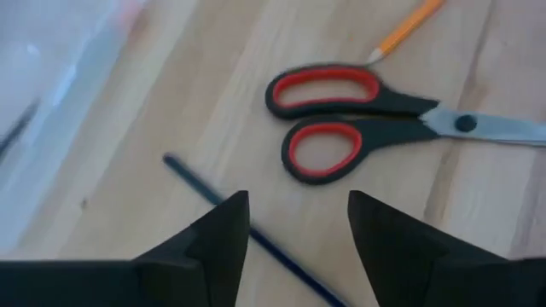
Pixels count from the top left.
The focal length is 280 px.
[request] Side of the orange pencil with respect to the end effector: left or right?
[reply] right
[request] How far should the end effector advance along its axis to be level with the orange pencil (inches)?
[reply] 3.6
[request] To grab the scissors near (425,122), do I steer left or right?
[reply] right
